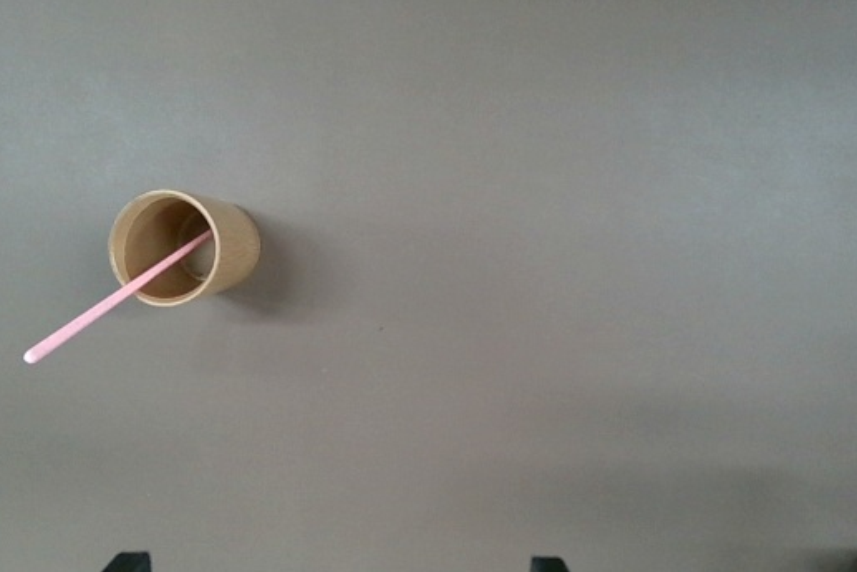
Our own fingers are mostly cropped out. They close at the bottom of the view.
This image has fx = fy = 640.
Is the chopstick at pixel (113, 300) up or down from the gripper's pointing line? In gripper coordinates, pointing straight at the chopstick at pixel (113, 300) requires the gripper to move up.
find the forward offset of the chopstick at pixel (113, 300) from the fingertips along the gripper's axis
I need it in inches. The chopstick at pixel (113, 300) lies ahead of the gripper tips, along the gripper axis, by 11.1 in.
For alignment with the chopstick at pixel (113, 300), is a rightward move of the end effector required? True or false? false
